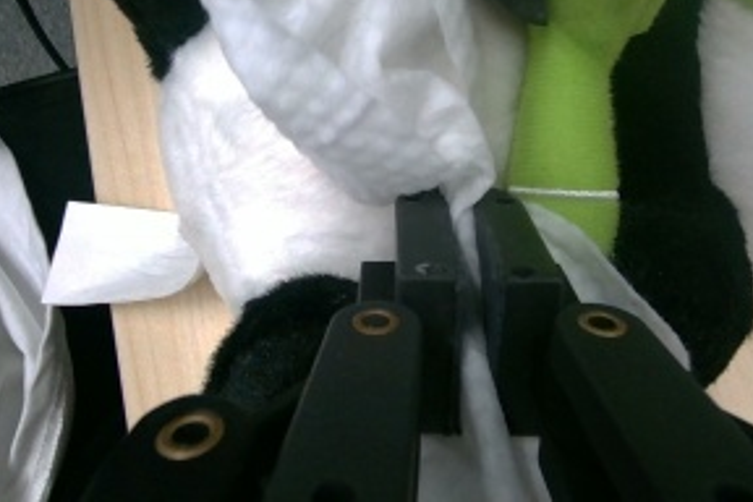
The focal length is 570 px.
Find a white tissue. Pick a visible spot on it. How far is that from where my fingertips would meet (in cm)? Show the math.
Where the fingertips would meet: at (442, 221), depth ≈ 11.2 cm
White tissue: at (126, 260), depth ≈ 19.4 cm
Ahead = object depth - fingertip depth = 19.4 - 11.2 = 8.2 cm
Right of the fingertips ≈ -10.1 cm
Down from the fingertips ≈ 1.8 cm
Distance = sqrt(ahead^2 + right^2 + down^2) = sqrt(8.2^2 + (-10.1)^2 + 1.8^2) = 13.1 cm
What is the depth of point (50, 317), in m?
0.290
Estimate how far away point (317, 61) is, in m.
0.064
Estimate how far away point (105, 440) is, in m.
0.298
